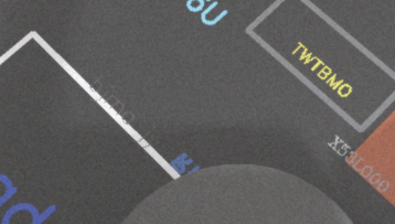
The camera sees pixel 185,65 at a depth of 18.1 cm.
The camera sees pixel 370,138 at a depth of 16.6 cm.
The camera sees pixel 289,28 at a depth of 18.0 cm.
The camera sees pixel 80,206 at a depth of 17.2 cm.
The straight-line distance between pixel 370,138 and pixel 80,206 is 7.8 cm.
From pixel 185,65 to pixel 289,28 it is 3.1 cm.
